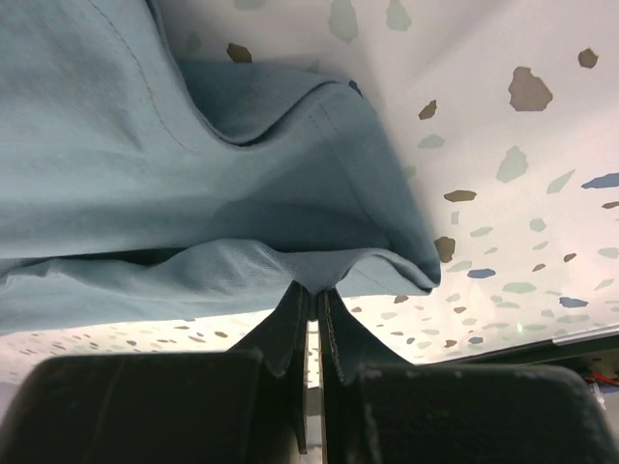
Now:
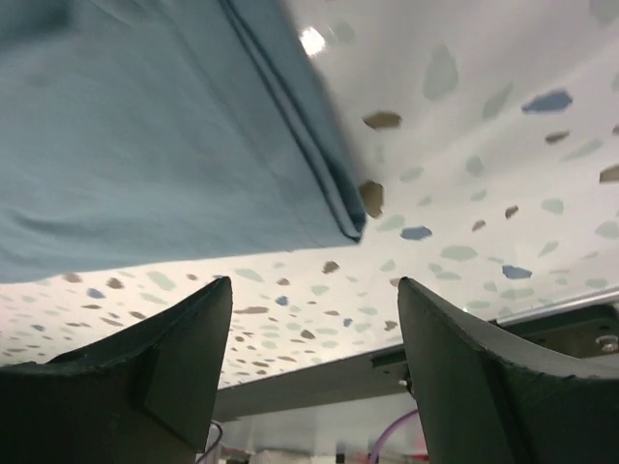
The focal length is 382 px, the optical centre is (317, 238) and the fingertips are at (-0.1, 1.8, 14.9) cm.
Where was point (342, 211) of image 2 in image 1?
[419, 274]
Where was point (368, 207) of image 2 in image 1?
[441, 255]
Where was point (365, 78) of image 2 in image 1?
[448, 169]
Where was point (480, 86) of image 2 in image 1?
[546, 172]
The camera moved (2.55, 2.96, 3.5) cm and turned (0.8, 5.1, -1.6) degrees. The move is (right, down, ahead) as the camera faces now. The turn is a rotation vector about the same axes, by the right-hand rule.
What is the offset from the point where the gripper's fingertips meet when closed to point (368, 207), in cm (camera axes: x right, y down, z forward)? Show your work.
In image 1: (441, 255)
Lens distortion: small
With the camera's turn undone = (441, 255) rotated by (-0.8, -5.1, 1.6) degrees = (404, 263)
Shift in y = 263 − 207 = 56 px
Pixels from centre = 263 − 238 = 25 px
Depth = (focal length × move down − pixels from centre × move ahead) ÷ shift = (382 × 2.96 − 25 × 3.5) ÷ 56 = (1130.72 − 87.5) ÷ 56 = 1043.22 ÷ 56 = 18.6 cm
Right of the camera = (x − centre x) × depth ÷ focal length = (368 − 317) × 18.6 ÷ 382 = 2.5 cm
Down from the camera = (y − centre y) × depth ÷ focal length = (207 − 238) × 18.6 ÷ 382 = -1.5 cm
Offset = (right, down, depth) − fingertips = (2.5, -1.5, 18.6) − (-0.1, 1.8, 14.9) = (2.6, -3.3, 3.7) cm
If I closed now, would that point be between the fingertips? no
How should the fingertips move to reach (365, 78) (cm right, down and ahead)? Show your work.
In image 1: (448, 169)
Lens distortion: small
With the camera's turn undone = (448, 169) rotated by (-0.8, -5.1, 1.6) degrees = (413, 179)
Shift in y = 179 − 78 = 101 px
Pixels from centre = 179 − 238 = -59 px
Depth = (focal length × move down − pixels from centre × move ahead) ÷ shift = (382 × 2.96 − (-59) × 3.5) ÷ 101 = (1130.72 − (-206.5)) ÷ 101 = 1337.22 ÷ 101 = 13.2 cm
Right of the camera = (x − centre x) × depth ÷ focal length = (365 − 317) × 13.2 ÷ 382 = 1.7 cm
Down from the camera = (y − centre y) × depth ÷ focal length = (78 − 238) × 13.2 ÷ 382 = -5.5 cm
Offset = (right, down, depth) − fingertips = (1.7, -5.5, 13.2) − (-0.1, 1.8, 14.9) = (1.8, -7.3, -1.7) cm
If I closed now, would that point be between the fingertips? no
